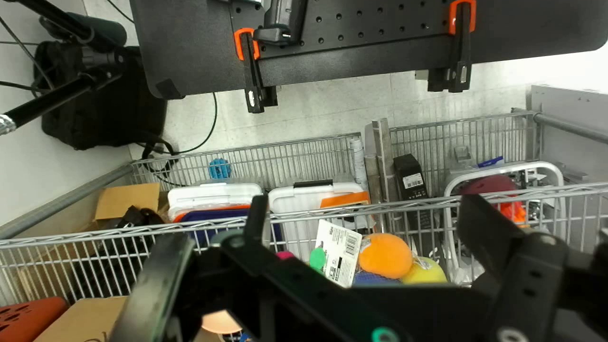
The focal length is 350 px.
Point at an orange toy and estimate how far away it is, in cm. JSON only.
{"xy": [385, 255], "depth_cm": 52.9}
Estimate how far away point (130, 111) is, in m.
1.093
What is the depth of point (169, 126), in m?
1.316
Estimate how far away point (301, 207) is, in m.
1.031
